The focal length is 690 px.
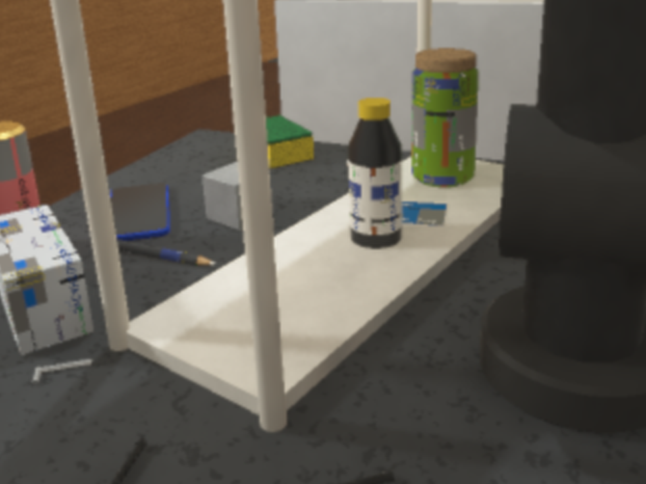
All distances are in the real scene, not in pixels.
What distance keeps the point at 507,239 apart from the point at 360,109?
0.232m

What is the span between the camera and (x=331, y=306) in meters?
0.568

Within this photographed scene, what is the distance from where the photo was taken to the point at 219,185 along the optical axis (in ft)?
2.394

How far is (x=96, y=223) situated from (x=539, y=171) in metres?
0.309

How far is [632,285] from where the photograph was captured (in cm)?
43.6

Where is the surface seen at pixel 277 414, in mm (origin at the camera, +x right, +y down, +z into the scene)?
(-30, 110, 459)

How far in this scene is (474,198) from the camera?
0.753 m

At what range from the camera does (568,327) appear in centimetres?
45.3

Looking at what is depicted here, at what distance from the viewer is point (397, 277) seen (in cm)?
60.6

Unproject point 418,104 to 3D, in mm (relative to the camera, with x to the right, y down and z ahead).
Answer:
(106, -153, 751)

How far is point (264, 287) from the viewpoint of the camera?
41.6 centimetres

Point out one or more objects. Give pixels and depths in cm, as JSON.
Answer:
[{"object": "sponge", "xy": [287, 142], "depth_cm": 89.7}, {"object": "box", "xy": [38, 279], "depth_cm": 53.2}]

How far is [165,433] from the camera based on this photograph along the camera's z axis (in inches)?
18.37
